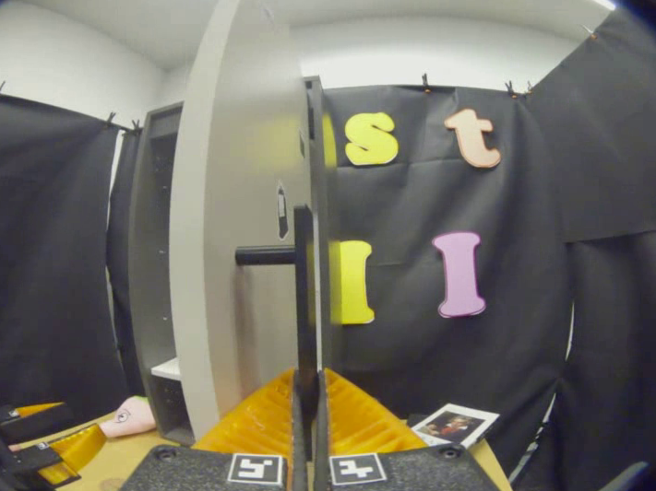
**Tell me the distance between the camera and the point at <532, 245>. Answer in a sentence.**
The camera is 70.2 cm from the point at <532, 245>.

**Depth reading at the door at <230, 226>? Tell me briefly.**
Around 11.4 cm.

